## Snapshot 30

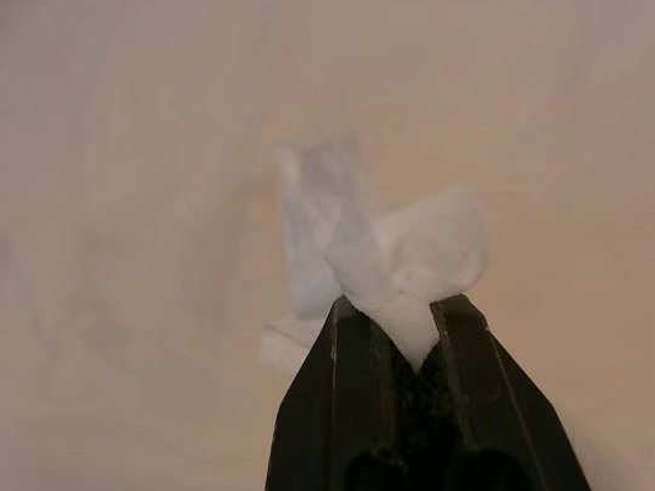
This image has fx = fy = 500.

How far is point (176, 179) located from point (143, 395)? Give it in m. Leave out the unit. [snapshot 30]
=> 0.103
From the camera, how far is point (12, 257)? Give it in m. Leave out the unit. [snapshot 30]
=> 0.243
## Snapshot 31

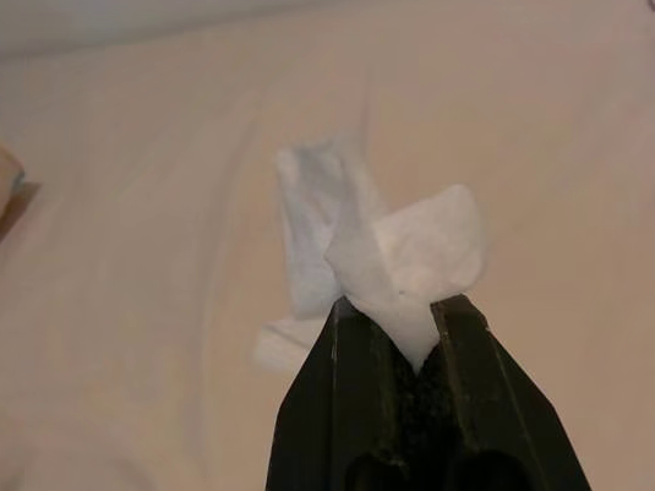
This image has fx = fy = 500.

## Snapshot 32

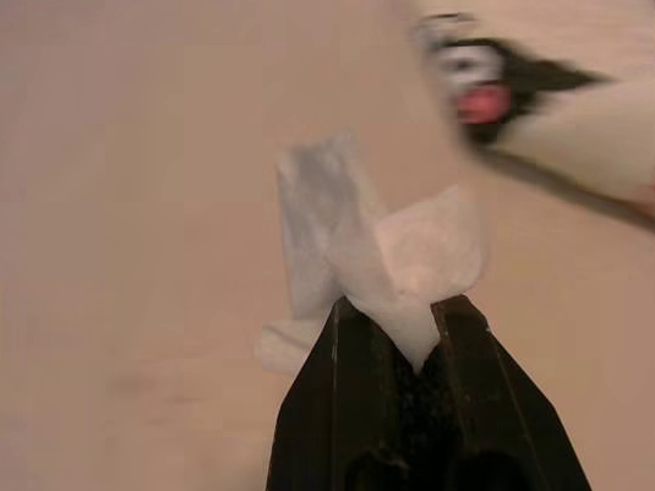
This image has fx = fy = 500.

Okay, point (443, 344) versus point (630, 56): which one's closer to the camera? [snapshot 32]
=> point (443, 344)
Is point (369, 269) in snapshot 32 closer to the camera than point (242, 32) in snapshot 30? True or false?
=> True
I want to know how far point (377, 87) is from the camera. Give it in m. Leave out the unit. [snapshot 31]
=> 0.586
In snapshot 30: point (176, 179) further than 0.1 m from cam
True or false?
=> True
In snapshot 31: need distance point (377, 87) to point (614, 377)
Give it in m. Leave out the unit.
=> 0.409
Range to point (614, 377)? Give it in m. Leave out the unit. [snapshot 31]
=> 0.304
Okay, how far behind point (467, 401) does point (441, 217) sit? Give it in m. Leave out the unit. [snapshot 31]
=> 0.025
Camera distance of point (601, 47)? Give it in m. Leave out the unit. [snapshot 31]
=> 0.523
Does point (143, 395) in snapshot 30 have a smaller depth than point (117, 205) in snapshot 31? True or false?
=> True
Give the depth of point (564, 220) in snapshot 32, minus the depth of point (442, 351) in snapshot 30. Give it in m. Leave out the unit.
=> 0.322
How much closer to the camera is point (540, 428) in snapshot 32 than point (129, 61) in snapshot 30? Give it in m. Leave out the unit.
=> 0.266
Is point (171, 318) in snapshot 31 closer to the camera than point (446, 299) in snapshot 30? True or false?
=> False
